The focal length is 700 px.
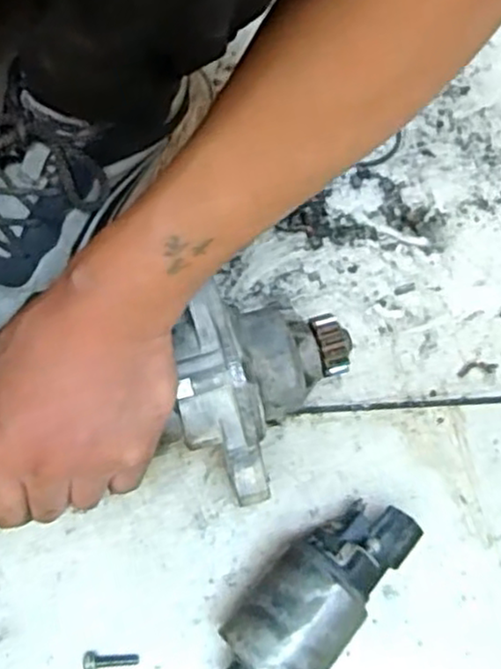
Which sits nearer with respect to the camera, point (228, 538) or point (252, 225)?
point (252, 225)

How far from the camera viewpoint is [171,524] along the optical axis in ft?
1.324

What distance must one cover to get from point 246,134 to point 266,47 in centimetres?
3.3

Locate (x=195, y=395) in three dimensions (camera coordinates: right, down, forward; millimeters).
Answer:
(-28, 30, 353)

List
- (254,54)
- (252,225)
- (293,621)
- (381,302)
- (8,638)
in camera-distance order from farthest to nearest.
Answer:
(381,302) > (8,638) > (293,621) > (252,225) > (254,54)

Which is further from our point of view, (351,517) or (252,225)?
(351,517)

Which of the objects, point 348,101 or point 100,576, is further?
point 100,576

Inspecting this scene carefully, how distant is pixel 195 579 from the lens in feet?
1.294

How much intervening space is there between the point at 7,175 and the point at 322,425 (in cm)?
23.5

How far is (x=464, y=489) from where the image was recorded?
1.379 feet

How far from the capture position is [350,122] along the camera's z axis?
269 millimetres

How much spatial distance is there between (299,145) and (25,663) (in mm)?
300

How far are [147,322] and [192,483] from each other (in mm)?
131

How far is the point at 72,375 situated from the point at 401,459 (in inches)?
8.24

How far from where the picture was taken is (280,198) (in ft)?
0.953

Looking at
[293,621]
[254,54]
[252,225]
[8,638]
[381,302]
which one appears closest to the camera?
[254,54]

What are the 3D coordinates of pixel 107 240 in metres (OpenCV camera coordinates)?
(-0.063, -0.041, 0.304)

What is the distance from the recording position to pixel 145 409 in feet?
1.074

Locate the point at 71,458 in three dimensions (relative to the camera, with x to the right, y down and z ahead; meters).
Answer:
(-0.081, 0.056, 0.319)

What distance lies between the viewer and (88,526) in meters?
0.399

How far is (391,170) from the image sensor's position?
0.490m

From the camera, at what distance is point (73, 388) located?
0.315 m

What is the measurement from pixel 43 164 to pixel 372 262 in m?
0.219
